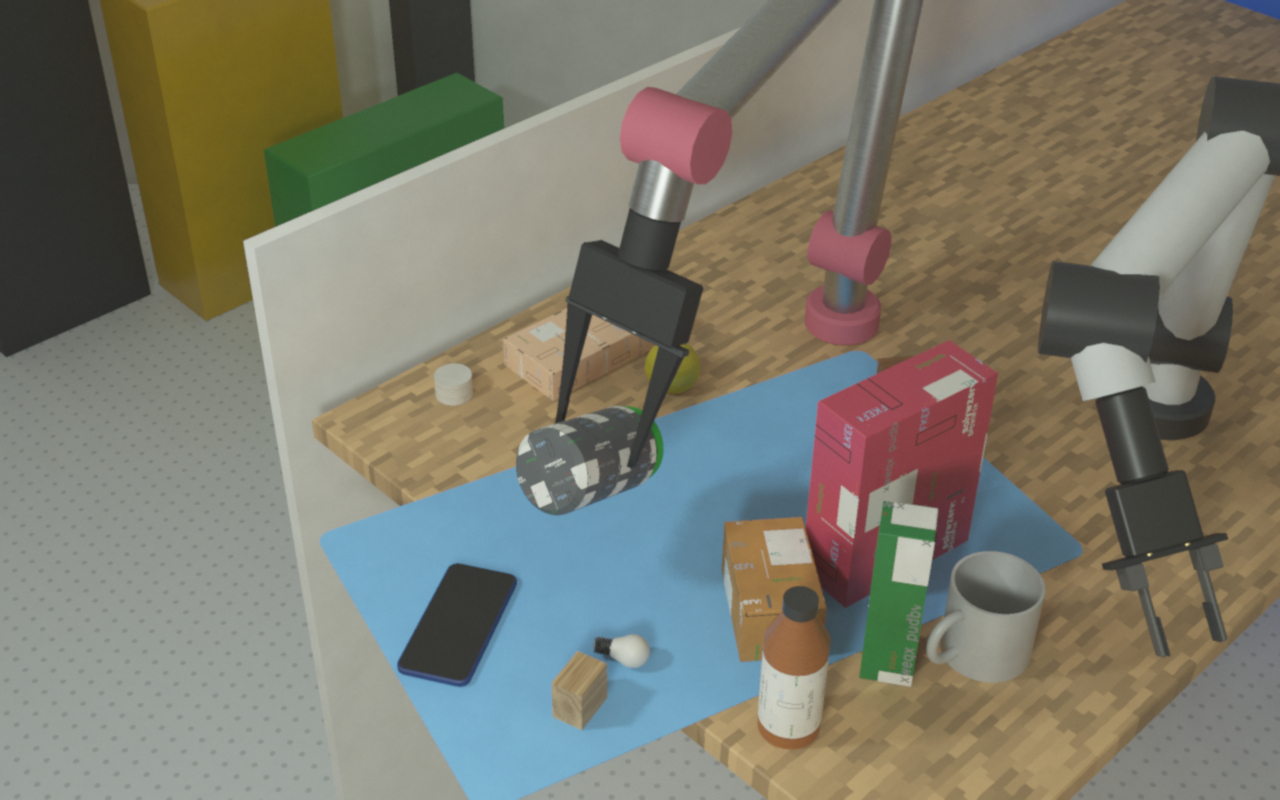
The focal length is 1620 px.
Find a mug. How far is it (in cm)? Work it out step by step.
Position in the image: (985, 633)
Endpoints: (969, 677), (1012, 555)
Apparent size = √((1012 - 969)² + (677 - 555)²) = 129 px
Actual size ≈ 12.0 cm
Depth = focal length × actual size / apparent size = 1620 × 12.0 / 129 = 150.7 cm
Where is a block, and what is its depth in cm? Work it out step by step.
Position in the image: (579, 690)
Endpoints: (564, 722), (593, 658)
Apparent size = √((593 - 564)² + (722 - 658)²) = 70 px
Actual size ≈ 6.2 cm
Depth = focal length × actual size / apparent size = 1620 × 6.2 / 70 = 143.5 cm
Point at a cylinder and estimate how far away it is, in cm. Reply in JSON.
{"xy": [453, 384], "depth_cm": 179.3}
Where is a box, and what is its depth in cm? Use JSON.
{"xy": [896, 458], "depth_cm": 147.8}
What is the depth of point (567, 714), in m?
1.44
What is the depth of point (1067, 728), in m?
1.45
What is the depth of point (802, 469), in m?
1.73
